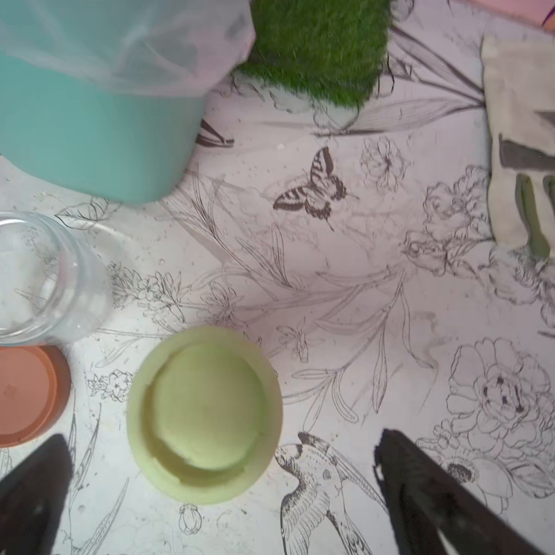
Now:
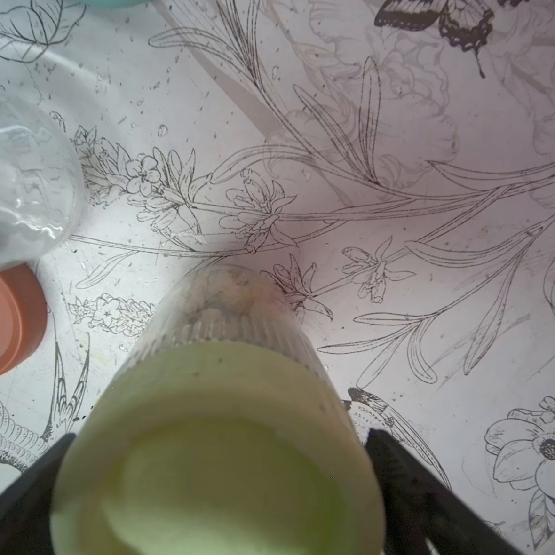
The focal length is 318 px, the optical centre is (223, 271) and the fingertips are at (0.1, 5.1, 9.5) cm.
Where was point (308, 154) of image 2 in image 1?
[247, 272]
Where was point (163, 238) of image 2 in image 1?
[160, 327]
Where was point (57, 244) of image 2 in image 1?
[87, 334]
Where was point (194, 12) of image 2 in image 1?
[179, 205]
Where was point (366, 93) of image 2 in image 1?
[275, 240]
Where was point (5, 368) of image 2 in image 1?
[32, 435]
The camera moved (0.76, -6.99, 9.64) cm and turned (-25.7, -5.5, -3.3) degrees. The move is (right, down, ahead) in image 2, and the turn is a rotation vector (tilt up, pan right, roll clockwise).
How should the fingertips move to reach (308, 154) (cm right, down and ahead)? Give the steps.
Match in image 1: (247, 272)
Lens distortion: small, but non-square pixels can throw off triangulation
Depth by eye ~ 18.4 cm
Right of the camera ~ 4.9 cm
Down from the camera ~ -6.3 cm
From the fingertips = (right, down, depth) - fingertips = (4.9, -6.3, 18.4) - (0.1, 5.1, 9.5) = (4.8, -11.4, 8.9) cm
Between the fingers? no
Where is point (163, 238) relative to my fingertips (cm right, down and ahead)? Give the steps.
Match in image 1: (160, 327)
Lens distortion: small, but non-square pixels can throw off triangulation
Depth by eye ~ 19.7 cm
Right of the camera ~ -3.8 cm
Down from the camera ~ -1.9 cm
From the fingertips = (right, down, depth) - fingertips = (-3.8, -1.9, 19.7) - (0.1, 5.1, 9.5) = (-3.9, -7.0, 10.2) cm
Between the fingers? no
